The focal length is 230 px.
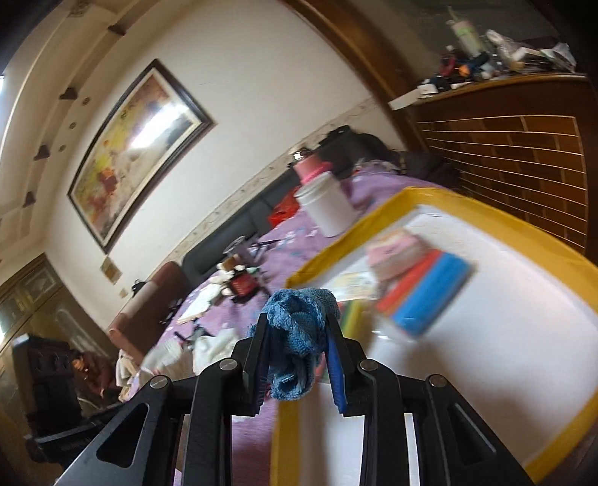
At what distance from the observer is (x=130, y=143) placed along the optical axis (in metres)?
1.602

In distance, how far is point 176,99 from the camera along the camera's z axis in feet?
4.916

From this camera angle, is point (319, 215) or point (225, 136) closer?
point (319, 215)

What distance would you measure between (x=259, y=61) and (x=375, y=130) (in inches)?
42.69

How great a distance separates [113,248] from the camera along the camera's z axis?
197.1 centimetres

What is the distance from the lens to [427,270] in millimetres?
183

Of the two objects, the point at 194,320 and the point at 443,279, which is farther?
the point at 194,320

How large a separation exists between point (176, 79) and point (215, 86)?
0.399 metres

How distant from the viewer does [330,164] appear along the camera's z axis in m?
0.558

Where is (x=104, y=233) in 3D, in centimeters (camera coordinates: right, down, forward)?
(-214.7, -15.3, 189.8)

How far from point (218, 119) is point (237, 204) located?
73.5 cm

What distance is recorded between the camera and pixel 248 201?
1.848 metres

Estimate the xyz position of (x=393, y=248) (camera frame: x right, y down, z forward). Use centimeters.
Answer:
(8.9, 0.4, 20.8)

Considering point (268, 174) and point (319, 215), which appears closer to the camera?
point (319, 215)

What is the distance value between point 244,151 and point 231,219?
1.811ft

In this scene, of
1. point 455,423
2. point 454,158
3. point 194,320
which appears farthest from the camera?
point 454,158

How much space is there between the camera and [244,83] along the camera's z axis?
1.504 metres

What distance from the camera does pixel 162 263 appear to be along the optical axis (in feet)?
6.708

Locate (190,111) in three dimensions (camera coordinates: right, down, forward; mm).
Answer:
(-879, -1108, 1550)

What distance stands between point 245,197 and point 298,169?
1359 millimetres

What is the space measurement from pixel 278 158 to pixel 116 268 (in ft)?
7.117

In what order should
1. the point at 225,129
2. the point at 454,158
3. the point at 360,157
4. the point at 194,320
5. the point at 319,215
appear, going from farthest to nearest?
the point at 225,129, the point at 360,157, the point at 454,158, the point at 194,320, the point at 319,215

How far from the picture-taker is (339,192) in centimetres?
42.2
